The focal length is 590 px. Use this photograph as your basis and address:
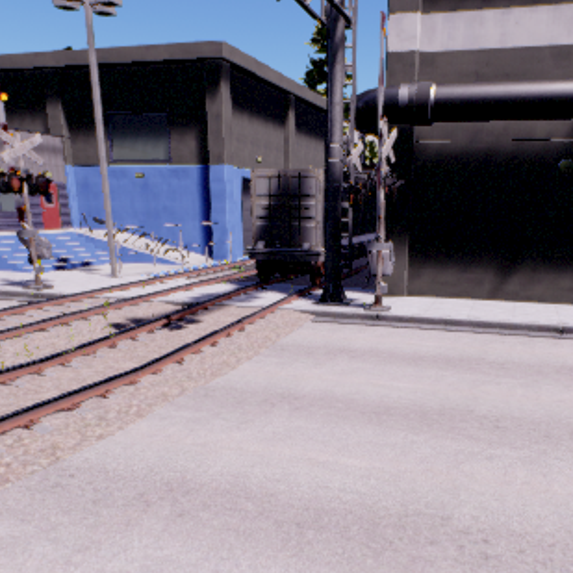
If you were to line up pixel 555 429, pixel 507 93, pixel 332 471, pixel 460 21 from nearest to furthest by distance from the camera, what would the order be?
pixel 332 471
pixel 555 429
pixel 507 93
pixel 460 21

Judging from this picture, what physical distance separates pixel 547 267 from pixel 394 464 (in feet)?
45.3

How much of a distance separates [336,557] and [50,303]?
15.4 meters

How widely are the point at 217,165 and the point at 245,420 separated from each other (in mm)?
26346

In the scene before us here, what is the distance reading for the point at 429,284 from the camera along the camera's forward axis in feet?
66.8

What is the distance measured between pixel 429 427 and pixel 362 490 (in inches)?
96.0

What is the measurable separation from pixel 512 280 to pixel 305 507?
597 inches

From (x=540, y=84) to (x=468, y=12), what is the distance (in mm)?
3449

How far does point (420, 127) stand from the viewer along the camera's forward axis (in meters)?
20.0

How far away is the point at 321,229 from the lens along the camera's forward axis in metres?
21.5

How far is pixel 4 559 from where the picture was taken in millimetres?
5467

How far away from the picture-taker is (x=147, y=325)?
15301mm

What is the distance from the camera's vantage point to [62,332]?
49.4 ft

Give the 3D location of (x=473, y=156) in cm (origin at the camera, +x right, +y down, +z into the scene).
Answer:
(598, -395, 1945)

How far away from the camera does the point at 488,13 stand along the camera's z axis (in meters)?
19.0

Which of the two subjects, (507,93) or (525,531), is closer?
(525,531)

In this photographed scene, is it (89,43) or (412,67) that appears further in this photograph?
(89,43)

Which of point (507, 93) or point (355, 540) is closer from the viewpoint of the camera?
point (355, 540)

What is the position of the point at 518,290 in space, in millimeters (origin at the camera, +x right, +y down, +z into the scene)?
(7664, 180, 19325)

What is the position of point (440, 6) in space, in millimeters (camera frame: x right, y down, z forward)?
(4713, -8158, 19418)

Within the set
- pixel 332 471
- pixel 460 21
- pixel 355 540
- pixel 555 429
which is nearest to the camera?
pixel 355 540

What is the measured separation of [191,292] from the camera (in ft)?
70.6

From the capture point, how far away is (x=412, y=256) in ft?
67.2
